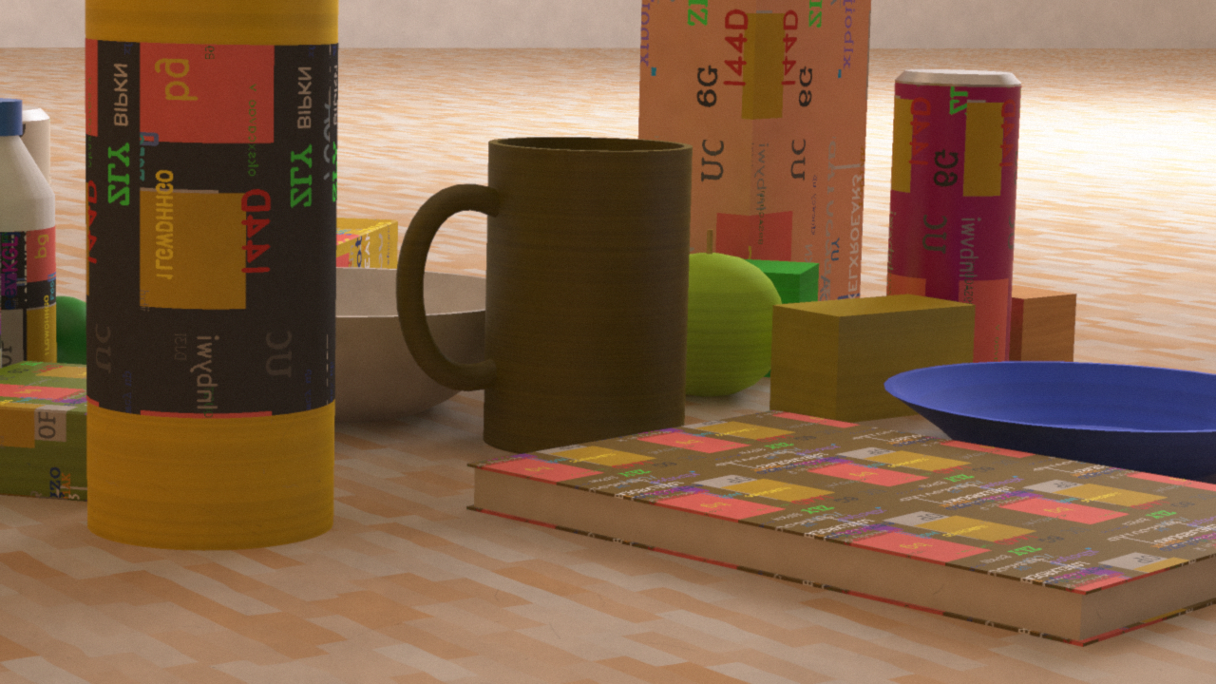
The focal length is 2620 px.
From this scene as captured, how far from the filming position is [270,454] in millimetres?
784

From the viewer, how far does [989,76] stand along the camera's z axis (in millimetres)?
1087

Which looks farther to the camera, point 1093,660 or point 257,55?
point 257,55

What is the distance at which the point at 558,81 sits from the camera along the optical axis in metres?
3.864

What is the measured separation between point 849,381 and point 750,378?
5.6 centimetres

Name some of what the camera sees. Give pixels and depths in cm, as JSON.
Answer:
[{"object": "plate", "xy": [1073, 407], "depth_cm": 102.1}, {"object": "can", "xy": [957, 195], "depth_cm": 108.9}]

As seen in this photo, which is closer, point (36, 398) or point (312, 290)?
point (312, 290)

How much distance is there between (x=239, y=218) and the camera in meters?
0.769

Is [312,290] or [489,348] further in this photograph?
[489,348]

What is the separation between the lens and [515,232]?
3.075ft

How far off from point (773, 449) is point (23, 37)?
3.962 metres

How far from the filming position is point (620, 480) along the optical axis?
82.6cm

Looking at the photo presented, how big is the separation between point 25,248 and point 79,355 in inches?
2.81

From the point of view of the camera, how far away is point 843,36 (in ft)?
4.027

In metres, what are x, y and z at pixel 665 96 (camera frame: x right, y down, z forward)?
(0.026, -0.112, 1.199)

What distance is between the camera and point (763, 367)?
1.067m

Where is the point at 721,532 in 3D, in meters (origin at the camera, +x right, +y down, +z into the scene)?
(0.034, 0.057, 0.778)

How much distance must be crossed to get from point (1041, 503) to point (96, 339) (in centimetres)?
29.2
